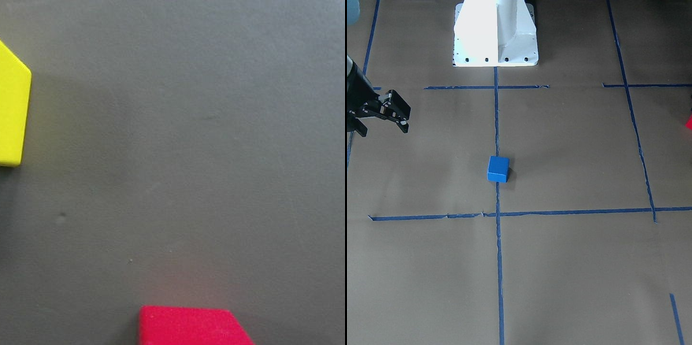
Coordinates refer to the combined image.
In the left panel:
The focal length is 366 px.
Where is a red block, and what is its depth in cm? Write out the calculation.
Pixel: (197, 342)
Edge pixels: (139, 341), (252, 341)
Span in pixels = 252 - 139 = 113 px
Real span ≈ 4.9 cm
Depth = focal length × real span / span in pixels = 366 × 4.9 / 113 = 15.9 cm
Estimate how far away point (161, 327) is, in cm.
16.7
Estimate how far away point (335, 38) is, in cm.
19.8
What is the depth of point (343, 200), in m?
0.201
